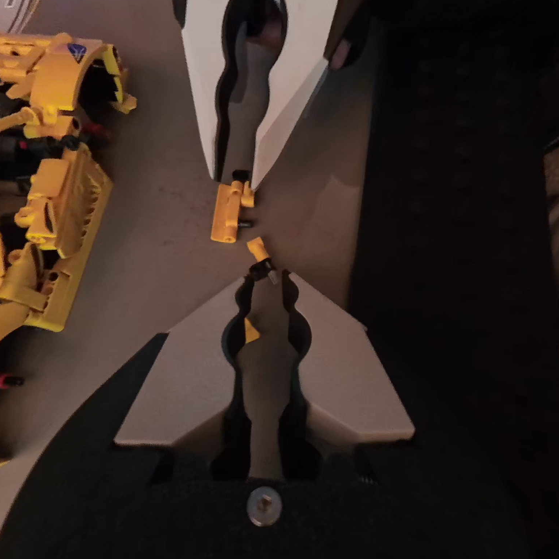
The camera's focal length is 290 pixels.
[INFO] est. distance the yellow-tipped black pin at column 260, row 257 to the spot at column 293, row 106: 76 mm
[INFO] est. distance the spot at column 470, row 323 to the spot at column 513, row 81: 163 mm
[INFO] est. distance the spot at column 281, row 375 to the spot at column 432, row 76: 210 mm
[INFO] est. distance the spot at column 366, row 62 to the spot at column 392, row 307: 197 mm
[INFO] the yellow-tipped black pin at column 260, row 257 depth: 172 mm
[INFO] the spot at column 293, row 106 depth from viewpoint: 144 mm
